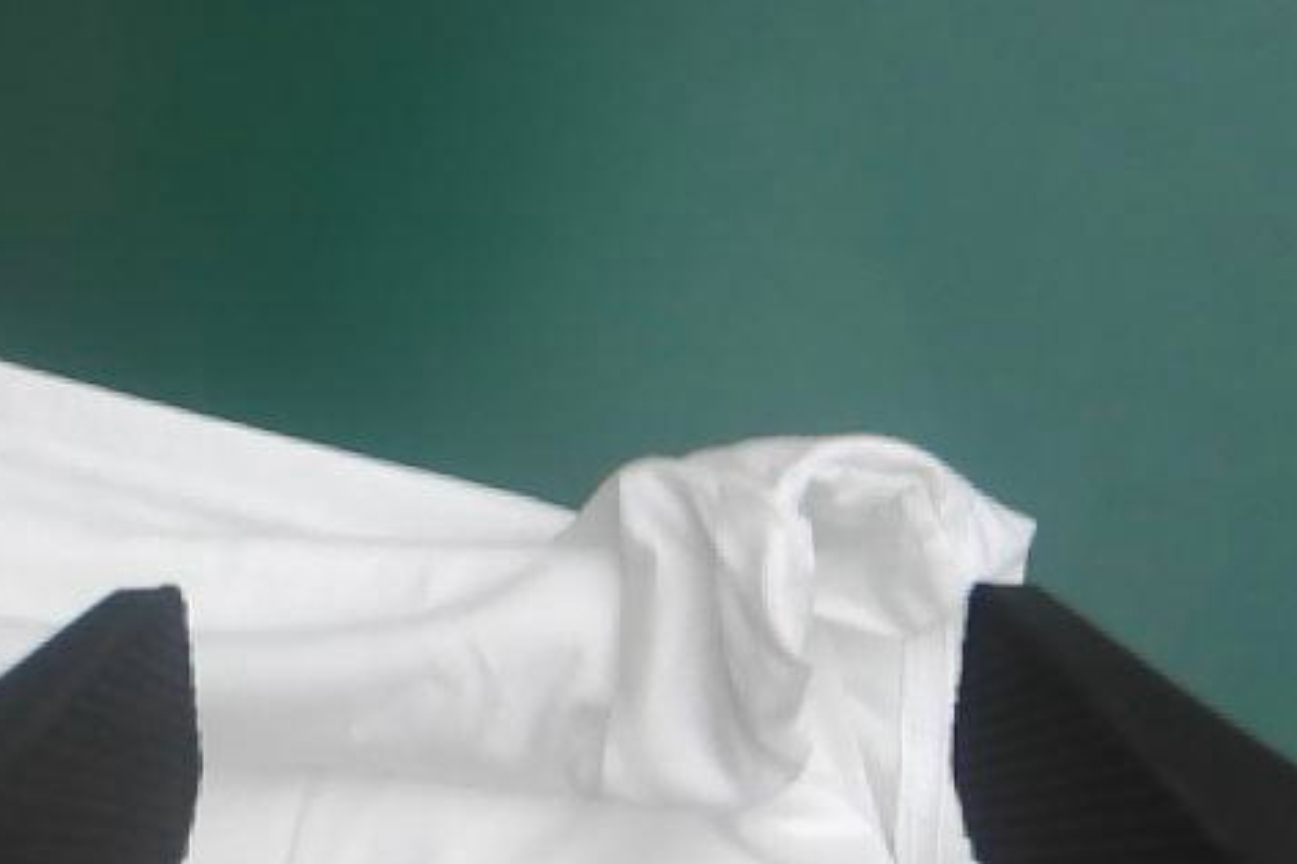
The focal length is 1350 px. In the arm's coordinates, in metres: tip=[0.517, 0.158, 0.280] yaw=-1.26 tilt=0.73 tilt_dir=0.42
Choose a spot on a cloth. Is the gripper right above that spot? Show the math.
Cloth: at (593, 774)
Going straight down, the gripper lands at: (629, 779)
Offset right in the image ≈ -0.008 m
Offset up in the image ≈ 0.001 m
Image right, in the arm's axes = (cos(yaw), sin(yaw)) = (cos(-1.26), sin(-1.26)) = (0.306, -0.952)
Image up, in the arm's axes = (-sin(yaw), cos(yaw)) = (0.952, 0.306)
Move = offset right × image right + offset up × image up = -0.008 × (0.306, -0.952) + 0.001 × (0.952, 0.306) = (-0.001, 0.008) m
Goal = tip + move = (0.517, 0.158) + (-0.001, 0.008) = (0.516, 0.166) m
Distance to move = √((-0.001)² + 0.008²) = 0.008 m
Lined up (within 0.02 m)? 0.008 < 0.02, so yes
